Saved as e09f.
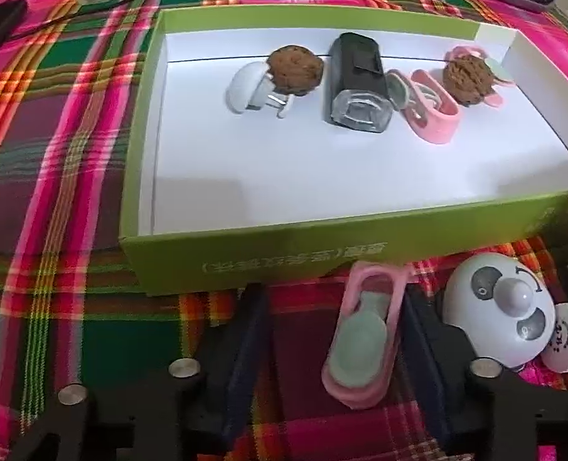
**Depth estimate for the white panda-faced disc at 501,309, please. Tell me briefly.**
The depth is 11.5 centimetres.

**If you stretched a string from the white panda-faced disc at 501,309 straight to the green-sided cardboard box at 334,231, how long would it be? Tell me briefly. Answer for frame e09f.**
Around 6.5 centimetres, point to point.

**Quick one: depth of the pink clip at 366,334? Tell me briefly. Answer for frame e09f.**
Maybe 11.0 centimetres.

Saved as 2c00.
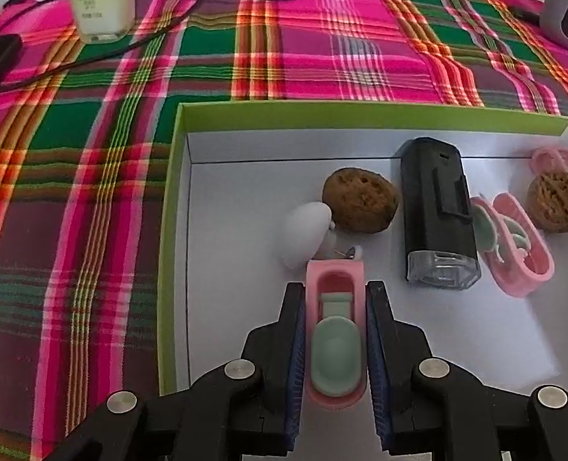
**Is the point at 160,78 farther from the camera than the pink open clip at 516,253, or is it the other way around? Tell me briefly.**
The point at 160,78.

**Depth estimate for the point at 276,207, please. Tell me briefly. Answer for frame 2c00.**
It's about 16.2 centimetres away.

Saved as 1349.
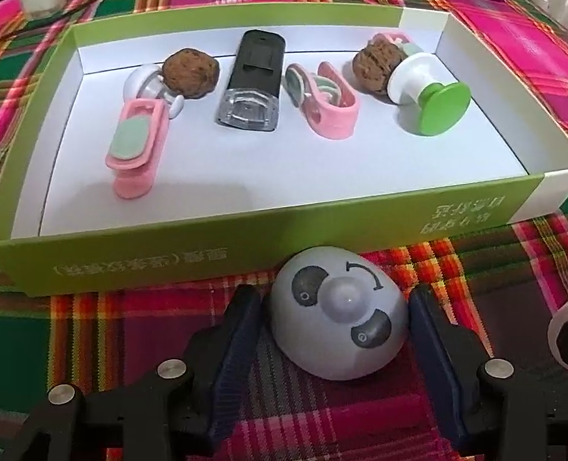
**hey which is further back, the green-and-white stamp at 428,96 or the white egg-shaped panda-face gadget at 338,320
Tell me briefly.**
That would be the green-and-white stamp.

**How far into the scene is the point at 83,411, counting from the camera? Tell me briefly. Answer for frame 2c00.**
11.4 centimetres, roughly.

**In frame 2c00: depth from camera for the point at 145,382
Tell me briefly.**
Close to 12.2 centimetres.

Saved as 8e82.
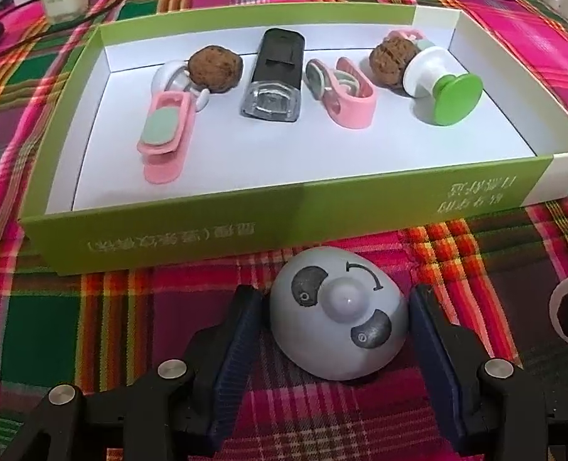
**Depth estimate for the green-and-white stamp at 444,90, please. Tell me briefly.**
It's roughly 16.9 centimetres from the lens.

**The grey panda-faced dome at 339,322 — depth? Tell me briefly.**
The grey panda-faced dome at 339,322 sits about 11.0 centimetres away.

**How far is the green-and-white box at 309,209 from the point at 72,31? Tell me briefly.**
~28.2 centimetres

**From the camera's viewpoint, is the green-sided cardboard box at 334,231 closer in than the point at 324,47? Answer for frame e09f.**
Yes

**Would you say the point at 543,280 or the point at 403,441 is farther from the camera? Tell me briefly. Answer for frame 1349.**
The point at 543,280 lies farther out.

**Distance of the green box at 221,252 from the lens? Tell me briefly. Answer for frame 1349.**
I'd say 12.1 centimetres.

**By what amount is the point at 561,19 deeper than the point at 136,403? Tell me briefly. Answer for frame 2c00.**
by 20.0 centimetres

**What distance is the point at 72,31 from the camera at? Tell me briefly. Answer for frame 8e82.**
Looks like 26.1 centimetres.

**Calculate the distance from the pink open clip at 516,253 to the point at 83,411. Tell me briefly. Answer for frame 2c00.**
Just about 17.6 centimetres.

